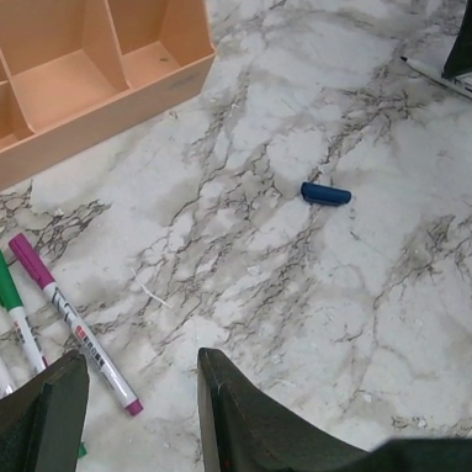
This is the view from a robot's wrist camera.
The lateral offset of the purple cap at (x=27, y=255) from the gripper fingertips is 79 mm to the left.
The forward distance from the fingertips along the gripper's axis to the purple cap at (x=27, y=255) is 139 mm.
